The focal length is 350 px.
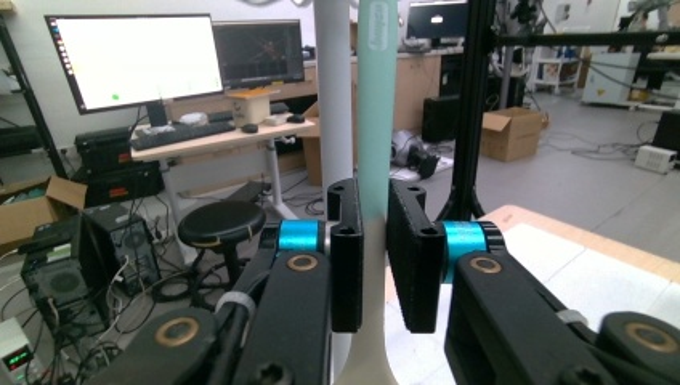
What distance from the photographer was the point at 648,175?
259.4 centimetres

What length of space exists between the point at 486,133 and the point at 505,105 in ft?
2.525

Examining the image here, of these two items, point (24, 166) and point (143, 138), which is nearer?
point (143, 138)

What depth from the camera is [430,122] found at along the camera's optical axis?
3298 mm

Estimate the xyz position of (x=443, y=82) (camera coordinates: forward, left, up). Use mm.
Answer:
(3648, -1082, 1157)

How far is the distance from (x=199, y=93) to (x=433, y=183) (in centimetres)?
168.9

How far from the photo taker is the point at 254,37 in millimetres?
1777

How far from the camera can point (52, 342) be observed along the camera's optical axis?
4.257ft

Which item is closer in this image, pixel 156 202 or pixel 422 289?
pixel 422 289

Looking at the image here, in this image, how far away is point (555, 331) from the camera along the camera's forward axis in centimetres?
5.4

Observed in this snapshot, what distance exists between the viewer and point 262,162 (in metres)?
2.131

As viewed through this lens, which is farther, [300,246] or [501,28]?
[501,28]

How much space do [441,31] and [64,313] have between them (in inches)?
150.16

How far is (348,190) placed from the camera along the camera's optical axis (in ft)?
0.343

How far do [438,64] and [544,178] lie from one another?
61.12 inches

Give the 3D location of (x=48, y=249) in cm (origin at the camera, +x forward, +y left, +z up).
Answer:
(128.7, 108.7, -21.2)

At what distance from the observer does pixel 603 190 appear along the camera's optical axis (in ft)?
7.905
